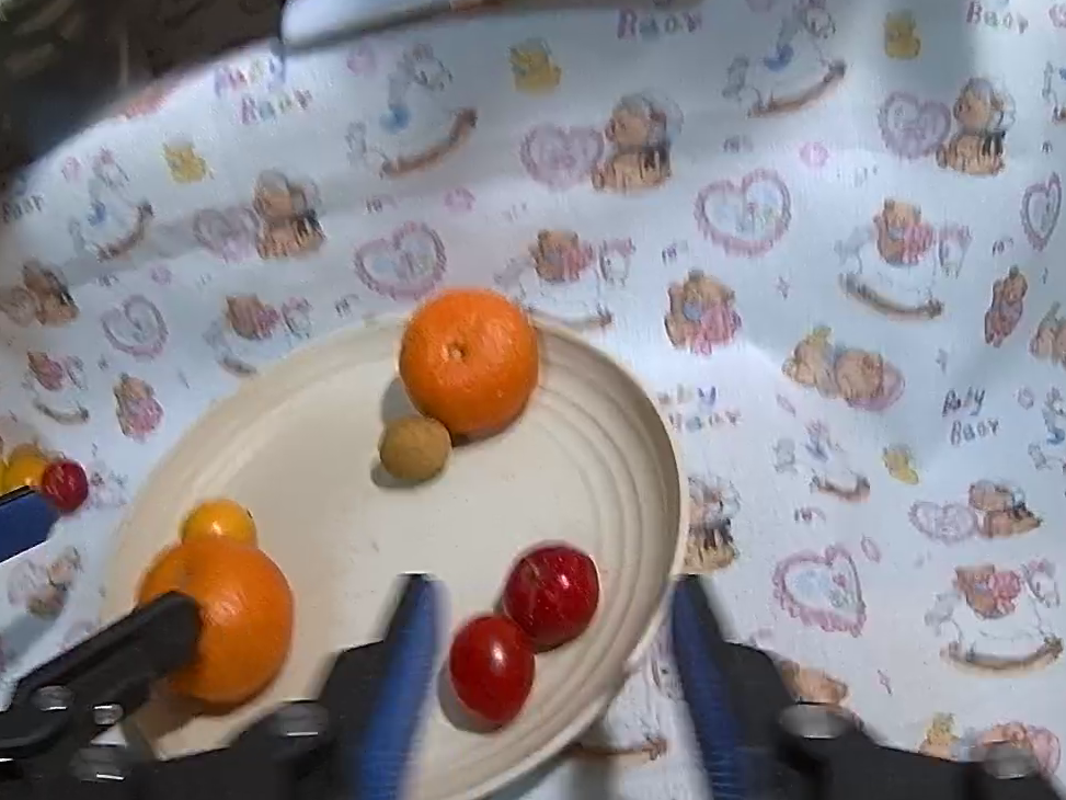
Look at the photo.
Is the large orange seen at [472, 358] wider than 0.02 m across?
yes
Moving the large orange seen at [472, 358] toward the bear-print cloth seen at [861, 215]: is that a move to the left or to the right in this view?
right
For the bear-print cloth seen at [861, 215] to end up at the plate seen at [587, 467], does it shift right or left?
left
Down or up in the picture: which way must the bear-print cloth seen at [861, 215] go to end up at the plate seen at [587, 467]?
down
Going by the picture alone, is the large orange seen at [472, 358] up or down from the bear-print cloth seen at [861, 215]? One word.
down
